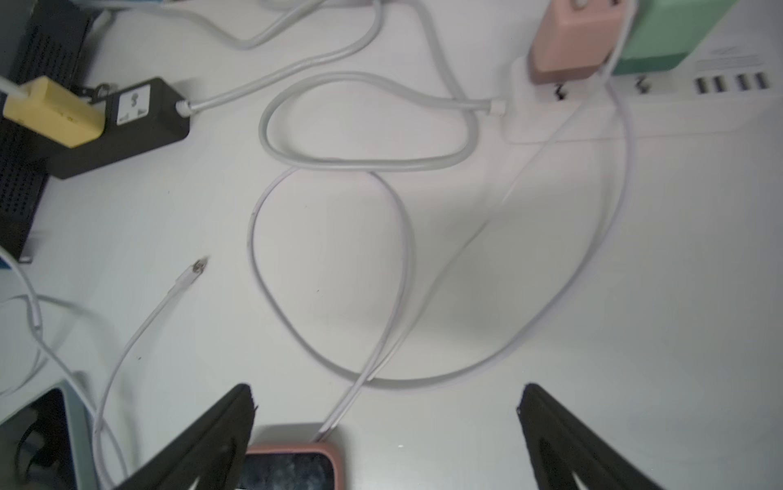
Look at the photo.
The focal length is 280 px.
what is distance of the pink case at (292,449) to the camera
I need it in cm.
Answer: 17 cm.
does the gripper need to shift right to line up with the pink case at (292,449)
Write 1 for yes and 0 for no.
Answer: 0
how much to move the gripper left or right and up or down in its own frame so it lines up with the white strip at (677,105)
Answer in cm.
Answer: Right by 19 cm; up by 8 cm.
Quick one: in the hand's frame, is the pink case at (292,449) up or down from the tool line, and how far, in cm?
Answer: Down by 10 cm.
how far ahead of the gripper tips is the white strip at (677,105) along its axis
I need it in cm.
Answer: 14 cm.
